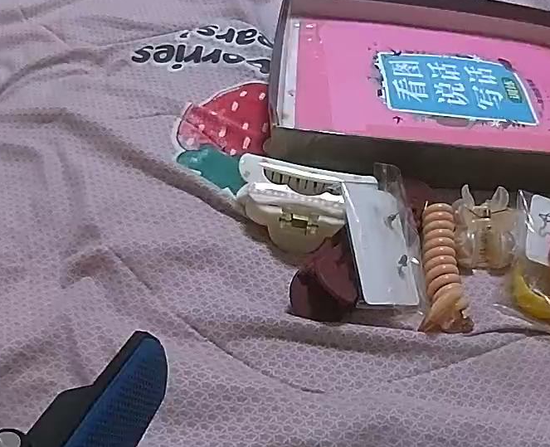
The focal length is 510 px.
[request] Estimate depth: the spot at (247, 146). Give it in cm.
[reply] I'd estimate 33 cm.
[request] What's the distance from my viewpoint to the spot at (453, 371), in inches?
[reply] The spot at (453, 371) sits about 9 in away.
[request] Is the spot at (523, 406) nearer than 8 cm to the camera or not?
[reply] No.
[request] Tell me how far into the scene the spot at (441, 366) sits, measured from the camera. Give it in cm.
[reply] I'd estimate 23 cm.
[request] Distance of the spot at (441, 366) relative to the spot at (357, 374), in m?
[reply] approx 0.04 m
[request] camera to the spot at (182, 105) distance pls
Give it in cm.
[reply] Approximately 35 cm.
